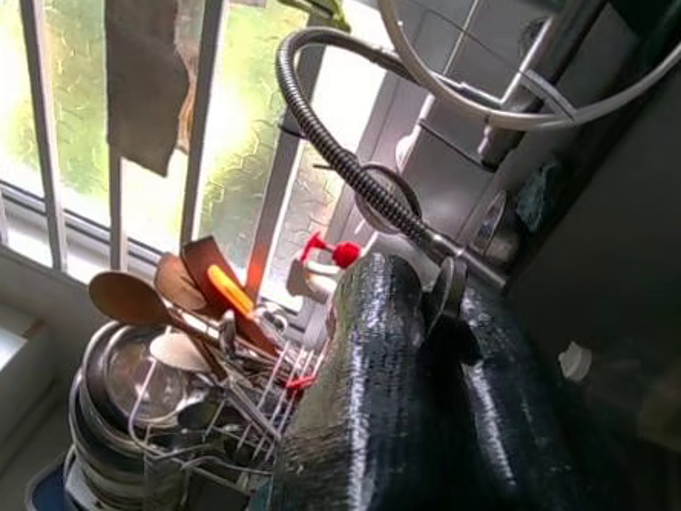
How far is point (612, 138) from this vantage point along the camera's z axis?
1.458 feet

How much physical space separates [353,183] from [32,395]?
3.022ft

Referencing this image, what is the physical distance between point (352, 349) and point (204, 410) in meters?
0.702

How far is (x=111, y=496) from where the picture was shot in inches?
33.53

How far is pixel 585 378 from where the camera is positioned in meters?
0.505

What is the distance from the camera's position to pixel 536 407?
6.1cm

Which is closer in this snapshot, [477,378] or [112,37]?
[477,378]

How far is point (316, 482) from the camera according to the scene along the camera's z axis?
0.056 m

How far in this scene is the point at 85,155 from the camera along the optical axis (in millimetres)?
848

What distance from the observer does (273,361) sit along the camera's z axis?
77.6 cm

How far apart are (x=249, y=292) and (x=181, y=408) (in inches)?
6.69

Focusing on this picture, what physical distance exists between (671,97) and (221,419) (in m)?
0.563

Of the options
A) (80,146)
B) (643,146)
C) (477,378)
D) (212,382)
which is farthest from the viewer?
(80,146)

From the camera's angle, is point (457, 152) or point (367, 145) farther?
point (367, 145)

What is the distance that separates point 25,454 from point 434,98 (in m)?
0.978

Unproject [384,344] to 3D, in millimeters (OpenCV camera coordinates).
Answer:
(5, 10, 67)

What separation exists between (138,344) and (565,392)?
0.774m

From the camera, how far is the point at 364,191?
1.247 ft

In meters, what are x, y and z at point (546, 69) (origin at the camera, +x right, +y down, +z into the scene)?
(0.148, -0.133, 0.437)

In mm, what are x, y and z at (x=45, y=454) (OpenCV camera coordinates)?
(-527, 356, 1092)

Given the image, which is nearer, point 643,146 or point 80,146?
point 643,146

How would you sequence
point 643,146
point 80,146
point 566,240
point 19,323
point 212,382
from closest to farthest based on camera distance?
point 643,146 < point 566,240 < point 212,382 < point 80,146 < point 19,323

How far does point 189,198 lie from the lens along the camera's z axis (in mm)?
750
